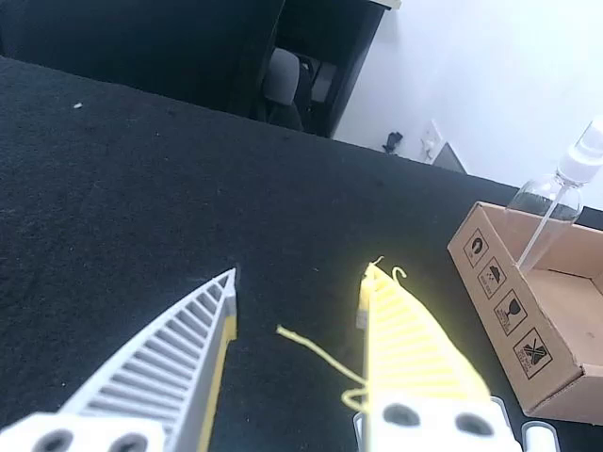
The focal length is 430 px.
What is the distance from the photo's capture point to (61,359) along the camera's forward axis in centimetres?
23.5

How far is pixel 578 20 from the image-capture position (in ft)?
3.512

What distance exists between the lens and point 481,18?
4.796 ft

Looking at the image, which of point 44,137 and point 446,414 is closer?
point 446,414

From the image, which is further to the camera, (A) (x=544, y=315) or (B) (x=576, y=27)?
(B) (x=576, y=27)

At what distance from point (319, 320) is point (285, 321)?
26 millimetres

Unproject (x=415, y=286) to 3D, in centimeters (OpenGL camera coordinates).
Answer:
(10.4, -5.6, -36.0)

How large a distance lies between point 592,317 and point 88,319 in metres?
0.417

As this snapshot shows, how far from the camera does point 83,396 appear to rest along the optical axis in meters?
0.080

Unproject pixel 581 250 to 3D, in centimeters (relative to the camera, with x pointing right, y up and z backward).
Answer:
(28.0, -2.9, -41.3)

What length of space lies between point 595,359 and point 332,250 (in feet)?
0.753

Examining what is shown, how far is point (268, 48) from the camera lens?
0.699m

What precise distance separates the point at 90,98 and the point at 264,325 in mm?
356

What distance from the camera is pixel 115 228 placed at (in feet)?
1.077

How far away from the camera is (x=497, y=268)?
1.114 ft

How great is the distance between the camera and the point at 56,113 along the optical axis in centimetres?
44.5

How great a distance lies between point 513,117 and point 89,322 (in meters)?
1.321

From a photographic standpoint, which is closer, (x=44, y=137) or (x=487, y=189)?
(x=44, y=137)

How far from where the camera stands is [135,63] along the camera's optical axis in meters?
0.694

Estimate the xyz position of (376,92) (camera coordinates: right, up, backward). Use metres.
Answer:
(0.354, 0.533, -1.789)

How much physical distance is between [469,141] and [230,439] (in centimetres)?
144.1

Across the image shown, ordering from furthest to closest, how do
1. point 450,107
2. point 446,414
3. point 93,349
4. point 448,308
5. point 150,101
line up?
point 450,107 > point 150,101 > point 448,308 > point 93,349 > point 446,414

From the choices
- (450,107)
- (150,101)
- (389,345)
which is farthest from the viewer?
(450,107)
